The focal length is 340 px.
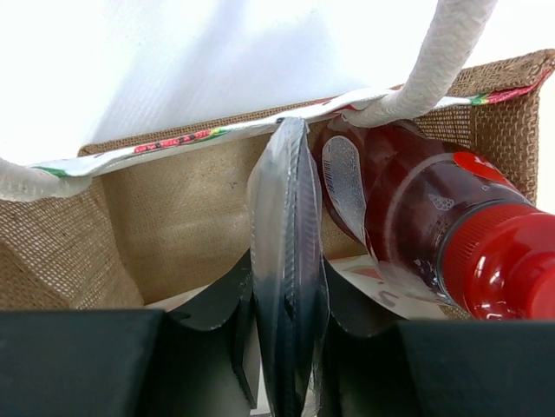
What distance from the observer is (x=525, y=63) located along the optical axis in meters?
0.10

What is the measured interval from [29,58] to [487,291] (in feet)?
0.96

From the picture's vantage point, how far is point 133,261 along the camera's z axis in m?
0.26

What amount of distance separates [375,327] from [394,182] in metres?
0.08

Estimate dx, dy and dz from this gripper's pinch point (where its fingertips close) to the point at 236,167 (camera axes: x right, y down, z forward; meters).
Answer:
(-0.035, -0.050, 0.101)

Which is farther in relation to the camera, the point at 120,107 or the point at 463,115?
the point at 120,107

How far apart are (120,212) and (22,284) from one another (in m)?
0.13

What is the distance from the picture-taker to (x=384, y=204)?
0.11 m

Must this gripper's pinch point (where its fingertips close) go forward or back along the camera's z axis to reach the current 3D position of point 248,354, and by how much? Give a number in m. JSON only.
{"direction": "back", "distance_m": 0.056}

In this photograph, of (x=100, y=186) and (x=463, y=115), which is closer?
(x=463, y=115)

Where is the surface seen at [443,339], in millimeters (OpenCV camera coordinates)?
(15, 12, 32)

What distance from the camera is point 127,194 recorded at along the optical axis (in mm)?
246

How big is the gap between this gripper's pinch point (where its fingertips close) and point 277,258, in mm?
65

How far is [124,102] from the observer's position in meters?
0.24

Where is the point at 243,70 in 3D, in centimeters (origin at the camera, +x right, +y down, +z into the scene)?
(-2.8, -9.9, 24.1)

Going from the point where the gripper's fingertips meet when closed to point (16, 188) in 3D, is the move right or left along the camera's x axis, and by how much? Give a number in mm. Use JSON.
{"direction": "left", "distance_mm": 66}

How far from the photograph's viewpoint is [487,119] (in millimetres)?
120

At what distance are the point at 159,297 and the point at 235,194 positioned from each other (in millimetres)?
101

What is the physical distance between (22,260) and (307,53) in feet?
0.69

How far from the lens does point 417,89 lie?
0.08 meters

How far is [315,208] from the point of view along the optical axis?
0.287 ft

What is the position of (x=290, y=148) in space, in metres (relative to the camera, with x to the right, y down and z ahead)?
(0.002, -0.016, 0.087)

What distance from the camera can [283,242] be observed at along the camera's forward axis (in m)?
0.08

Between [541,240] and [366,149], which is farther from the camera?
[366,149]

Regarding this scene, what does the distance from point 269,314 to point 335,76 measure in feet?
0.68

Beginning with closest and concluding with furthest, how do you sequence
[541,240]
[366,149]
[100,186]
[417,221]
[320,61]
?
[541,240], [417,221], [366,149], [100,186], [320,61]

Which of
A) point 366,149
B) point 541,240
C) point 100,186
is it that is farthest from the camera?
point 100,186
